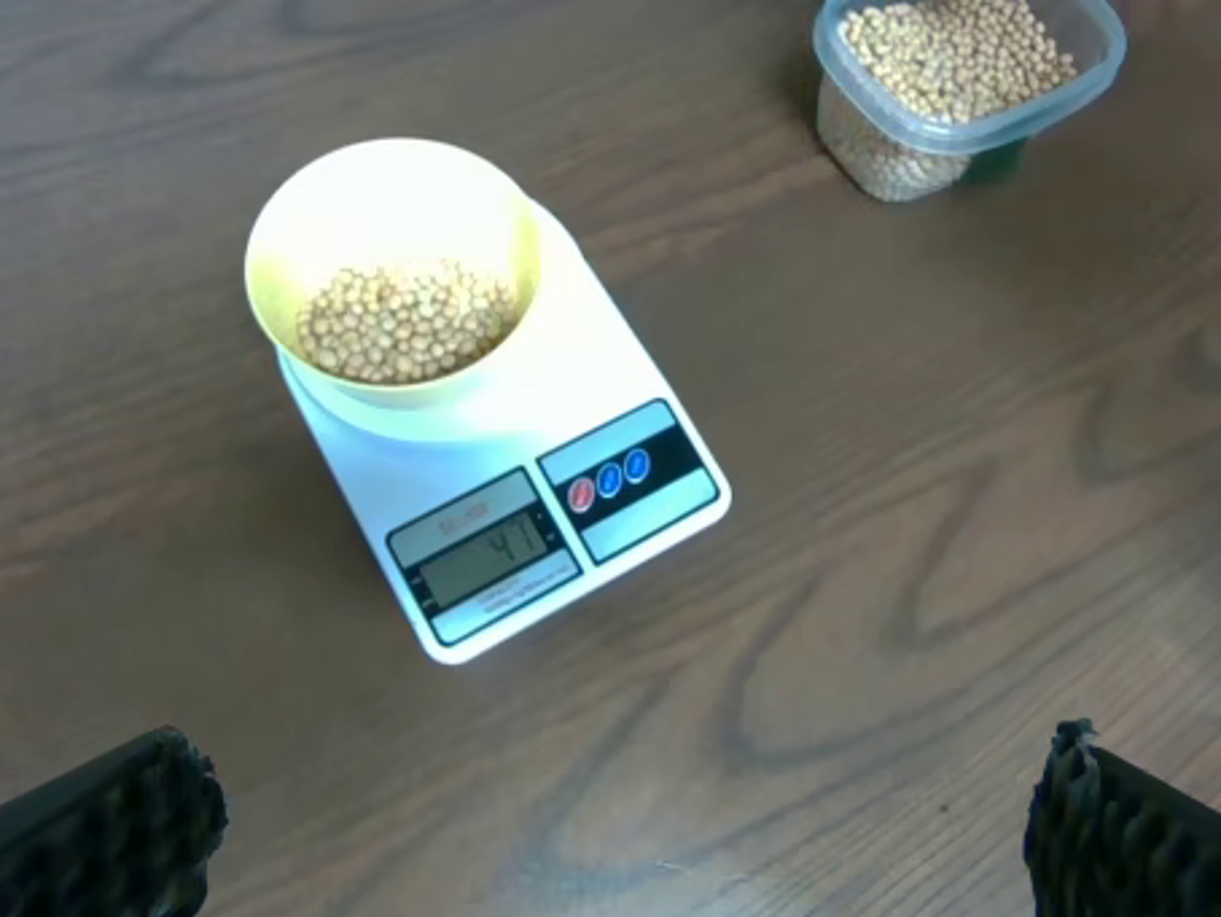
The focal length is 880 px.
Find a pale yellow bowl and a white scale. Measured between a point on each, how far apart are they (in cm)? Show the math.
Pale yellow bowl: at (396, 203), depth ≈ 38.4 cm
White scale: at (528, 488), depth ≈ 38.1 cm
Offset across the image ≈ 13.9 cm
Depth offset = 38.4 - 38.1 = 0.3 cm
Distance = sqrt(offset across the image^2 + depth offset^2) = sqrt(13.9^2 + 0.3^2) = 13.9 cm
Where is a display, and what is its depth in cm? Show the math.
Location: (504, 547)
Edge pixels: (428, 589), (537, 530)
Size in pixels = sqrt((537 - 428)^2 + (589 - 530)^2) = 124 px
Physical size ≈ 5.2 cm
Distance from the camera = focal length * physical size / size in pixels = 880 * 5.2 / 124 = 36.9 cm
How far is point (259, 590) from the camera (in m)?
0.37
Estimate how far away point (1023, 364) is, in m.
0.46
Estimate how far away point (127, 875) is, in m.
0.08
